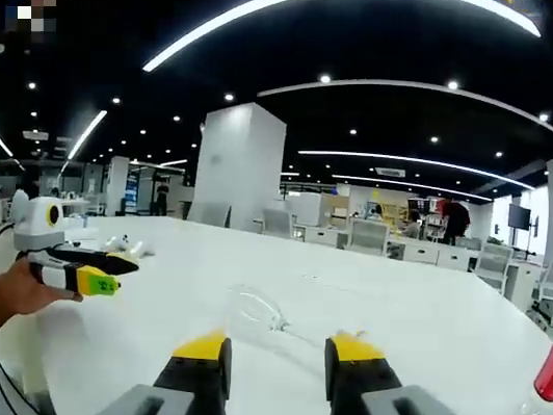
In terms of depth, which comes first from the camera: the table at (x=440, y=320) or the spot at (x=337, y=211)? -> the table at (x=440, y=320)
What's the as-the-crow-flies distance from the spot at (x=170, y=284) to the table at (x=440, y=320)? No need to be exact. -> 60 centimeters
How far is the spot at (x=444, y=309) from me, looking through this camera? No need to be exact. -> 39 centimeters
